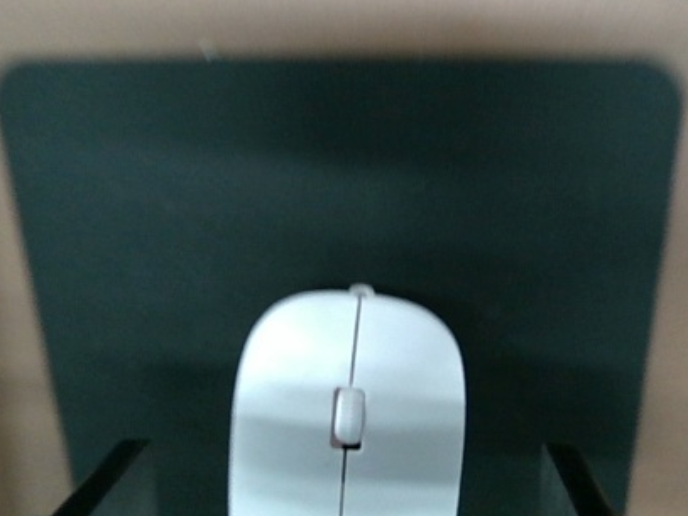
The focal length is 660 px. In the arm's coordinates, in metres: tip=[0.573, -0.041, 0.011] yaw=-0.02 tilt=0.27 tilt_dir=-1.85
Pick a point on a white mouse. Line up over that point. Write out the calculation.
White mouse: pixel (349, 381)
Where the gripper would land: (352, 443)
Offset right in the image ≈ -0.001 m
Offset up in the image ≈ 0.016 m
Image right, in the arm's axes = (cos(yaw), sin(yaw)) = (cos(-0.02), sin(-0.02)) = (1.000, -0.020)
Image up, in the arm's axes = (-sin(yaw), cos(yaw)) = (0.020, 1.000)
Move = offset right × image right + offset up × image up = -0.001 × (1.000, -0.020) + 0.016 × (0.020, 1.000) = (-0.001, 0.016) m
Goal = tip + move = (0.573, -0.041) + (-0.001, 0.016) = (0.572, -0.025) m
Distance to move = √((-0.001)² + 0.016²) = 0.016 m
Lined up before moving (within 0.02 m)? 0.016 < 0.02, so yes
